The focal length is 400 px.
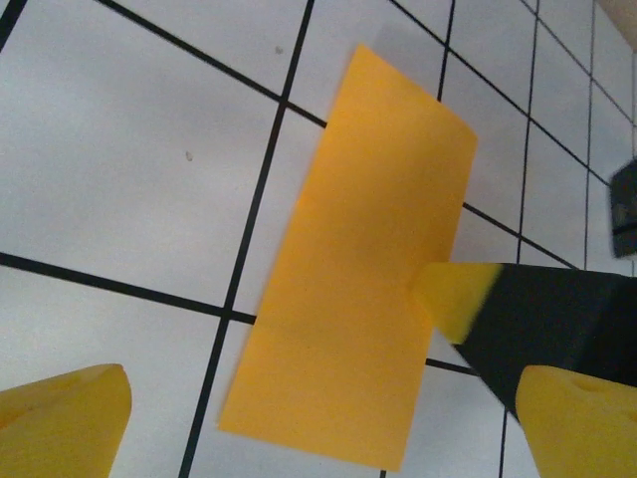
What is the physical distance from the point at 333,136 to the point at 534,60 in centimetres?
23.5

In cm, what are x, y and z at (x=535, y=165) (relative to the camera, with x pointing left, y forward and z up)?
(-17.1, 30.5, 5.9)

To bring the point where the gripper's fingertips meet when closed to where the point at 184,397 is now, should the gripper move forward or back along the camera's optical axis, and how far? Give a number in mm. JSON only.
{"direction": "forward", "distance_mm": 52}

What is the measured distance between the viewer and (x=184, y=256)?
0.152 m

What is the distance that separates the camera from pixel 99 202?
0.138 m

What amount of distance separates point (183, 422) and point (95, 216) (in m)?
0.081

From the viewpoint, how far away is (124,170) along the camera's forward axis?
143 mm

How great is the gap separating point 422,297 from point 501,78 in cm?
21.1

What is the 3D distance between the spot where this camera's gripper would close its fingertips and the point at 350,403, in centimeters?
10.3

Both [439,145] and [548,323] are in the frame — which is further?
[439,145]

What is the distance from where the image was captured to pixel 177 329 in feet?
0.484

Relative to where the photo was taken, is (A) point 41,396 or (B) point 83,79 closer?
(A) point 41,396

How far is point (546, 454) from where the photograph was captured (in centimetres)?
8.4

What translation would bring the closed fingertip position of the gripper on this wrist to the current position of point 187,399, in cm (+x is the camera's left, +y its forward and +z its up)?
(5.0, 5.3, -2.5)

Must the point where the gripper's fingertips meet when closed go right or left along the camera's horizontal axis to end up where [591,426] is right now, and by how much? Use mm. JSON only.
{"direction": "right", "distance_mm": 48}

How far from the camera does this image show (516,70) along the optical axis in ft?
0.999

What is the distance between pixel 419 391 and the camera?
212 mm

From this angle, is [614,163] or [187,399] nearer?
[187,399]

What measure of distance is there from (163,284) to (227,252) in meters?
0.028

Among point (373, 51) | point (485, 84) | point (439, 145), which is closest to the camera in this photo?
point (373, 51)

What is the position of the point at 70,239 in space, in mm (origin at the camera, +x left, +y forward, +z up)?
(83, 132, 1)

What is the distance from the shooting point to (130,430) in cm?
13.5

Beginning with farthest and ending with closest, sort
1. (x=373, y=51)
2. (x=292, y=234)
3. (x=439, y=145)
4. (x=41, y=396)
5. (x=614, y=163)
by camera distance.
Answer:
(x=614, y=163)
(x=439, y=145)
(x=373, y=51)
(x=292, y=234)
(x=41, y=396)

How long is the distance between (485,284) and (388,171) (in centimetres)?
9.3

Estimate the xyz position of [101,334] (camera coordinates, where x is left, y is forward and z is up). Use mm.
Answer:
(74, 134, -32)

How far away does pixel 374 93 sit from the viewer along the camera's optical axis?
21.7cm

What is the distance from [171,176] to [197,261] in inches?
1.35
